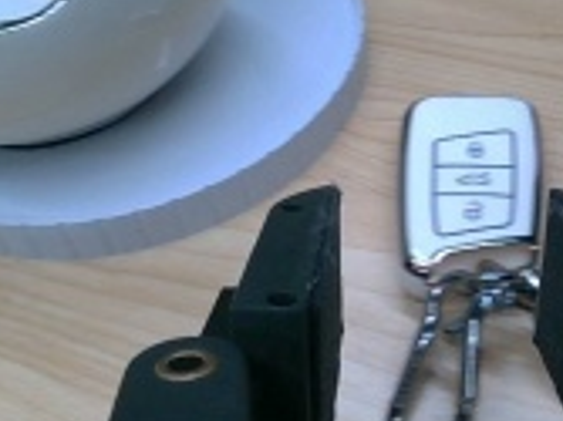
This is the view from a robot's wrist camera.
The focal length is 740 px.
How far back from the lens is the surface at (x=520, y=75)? 238 mm
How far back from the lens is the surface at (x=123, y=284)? 205 mm
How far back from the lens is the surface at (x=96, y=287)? 206 mm
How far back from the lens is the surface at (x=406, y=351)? 179 mm
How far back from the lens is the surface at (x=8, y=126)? 194 mm
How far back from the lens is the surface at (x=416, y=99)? 237 mm
